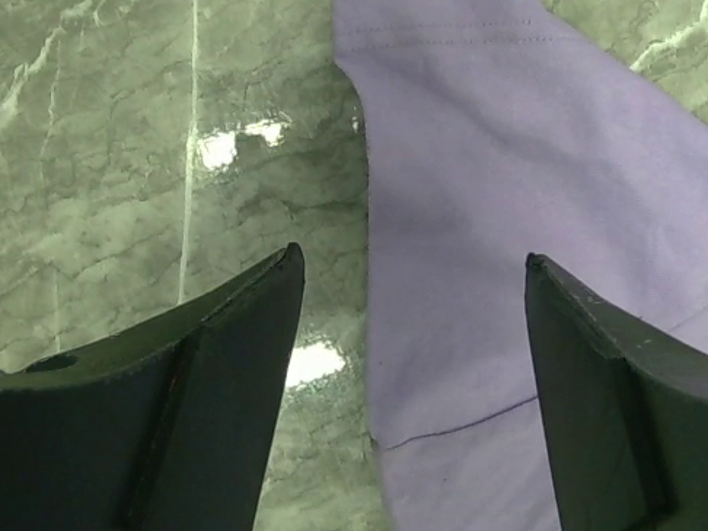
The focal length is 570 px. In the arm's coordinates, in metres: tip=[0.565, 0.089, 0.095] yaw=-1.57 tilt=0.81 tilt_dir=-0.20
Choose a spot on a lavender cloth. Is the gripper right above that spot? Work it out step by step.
Lavender cloth: at (516, 142)
Going straight down, the gripper lands at: (383, 223)
Error right in the image ≈ 0.053 m
Error up in the image ≈ 0.032 m
Image right, in the arm's axes = (cos(yaw), sin(yaw)) = (cos(-1.57), sin(-1.57)) = (0.001, -1.000)
Image up, in the arm's axes = (-sin(yaw), cos(yaw)) = (1.000, 0.001)
Move = error right × image right + error up × image up = 0.053 × (0.001, -1.000) + 0.032 × (1.000, 0.001) = (0.032, -0.053) m
New position = tip + move = (0.565, 0.089) + (0.032, -0.053) = (0.597, 0.036) m
Length of the move = √(0.032² + (-0.053)²) = 0.062 m
Lined up (within 0.02 m)? 0.062 ≥ 0.02, so no
